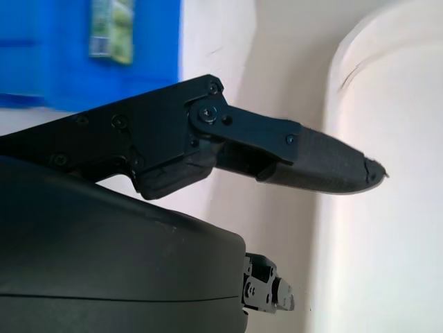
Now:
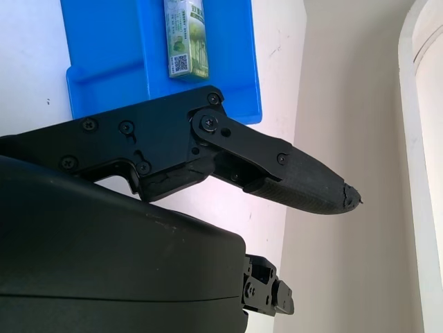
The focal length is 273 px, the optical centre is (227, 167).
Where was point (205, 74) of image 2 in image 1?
[128, 61]
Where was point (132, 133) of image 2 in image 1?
on the gripper
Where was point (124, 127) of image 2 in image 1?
on the gripper
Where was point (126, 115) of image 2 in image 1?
on the gripper
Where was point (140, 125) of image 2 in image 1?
on the gripper
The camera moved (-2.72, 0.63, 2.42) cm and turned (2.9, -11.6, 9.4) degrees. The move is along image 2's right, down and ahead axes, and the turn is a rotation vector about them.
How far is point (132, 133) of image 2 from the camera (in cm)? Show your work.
In image 1: it moves with the camera, so can't triangulate
Depth ≈ 7.0 cm
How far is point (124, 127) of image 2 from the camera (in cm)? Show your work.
In image 1: it moves with the camera, so can't triangulate
Depth ≈ 7.0 cm
